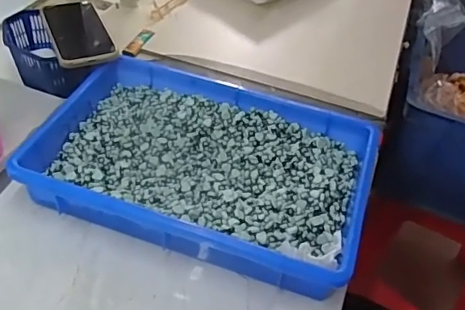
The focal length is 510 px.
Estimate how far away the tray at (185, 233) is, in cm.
60.3
